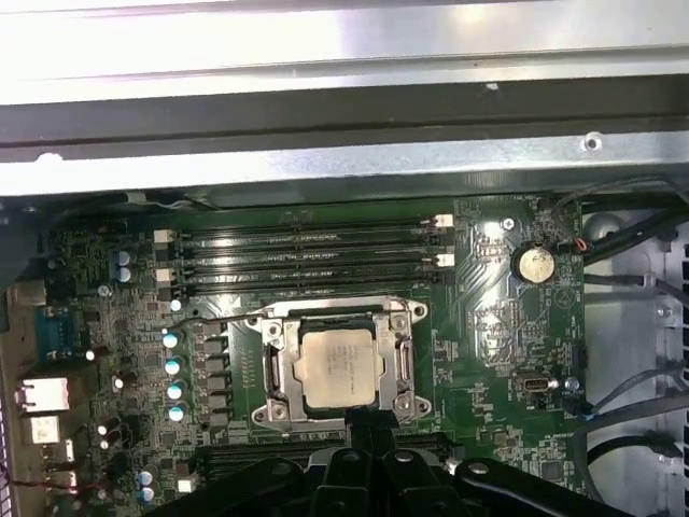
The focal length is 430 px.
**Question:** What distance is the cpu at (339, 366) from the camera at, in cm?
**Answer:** Around 23.8 cm.

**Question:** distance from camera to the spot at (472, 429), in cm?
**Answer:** Around 25.0 cm.

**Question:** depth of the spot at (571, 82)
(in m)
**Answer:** Around 0.090 m.

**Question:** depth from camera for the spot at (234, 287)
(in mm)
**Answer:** Around 242 mm.

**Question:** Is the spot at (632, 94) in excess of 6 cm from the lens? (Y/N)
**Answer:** Y.

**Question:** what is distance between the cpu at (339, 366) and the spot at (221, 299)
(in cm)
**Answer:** Around 7.7 cm.

